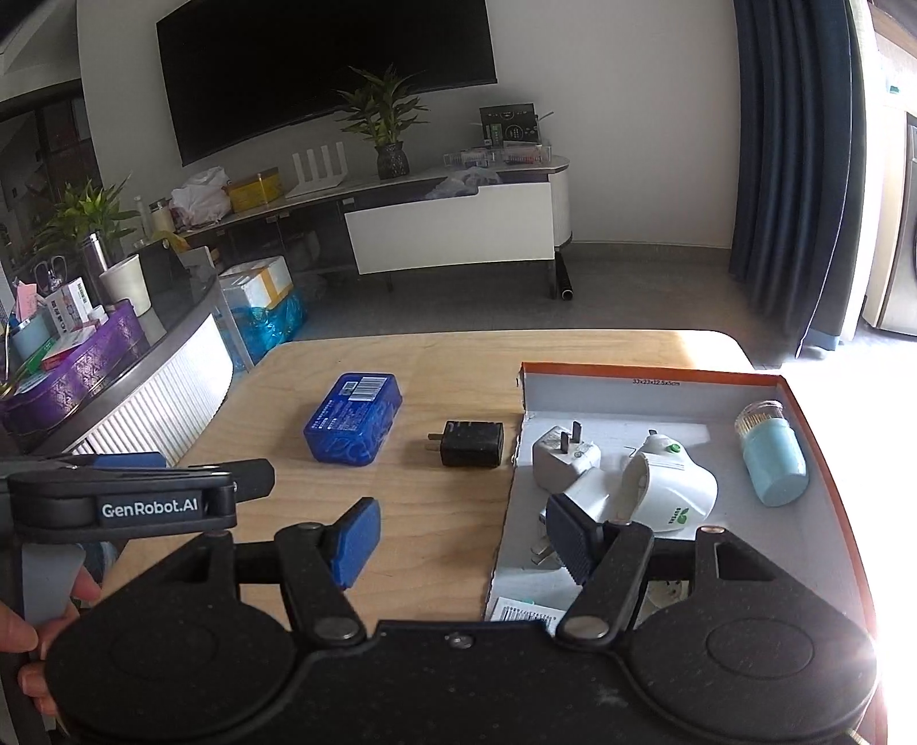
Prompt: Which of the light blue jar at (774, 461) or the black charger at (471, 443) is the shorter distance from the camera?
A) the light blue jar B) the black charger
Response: A

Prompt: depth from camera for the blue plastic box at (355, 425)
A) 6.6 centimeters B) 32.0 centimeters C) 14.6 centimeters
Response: B

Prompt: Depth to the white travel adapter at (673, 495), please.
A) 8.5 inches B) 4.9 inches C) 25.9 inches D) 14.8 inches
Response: A

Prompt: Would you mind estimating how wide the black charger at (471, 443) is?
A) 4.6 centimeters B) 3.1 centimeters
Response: A

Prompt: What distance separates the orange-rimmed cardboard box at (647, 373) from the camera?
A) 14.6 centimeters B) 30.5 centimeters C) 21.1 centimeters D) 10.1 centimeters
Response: B

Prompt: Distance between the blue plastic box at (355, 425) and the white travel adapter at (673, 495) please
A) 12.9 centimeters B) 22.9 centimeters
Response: B

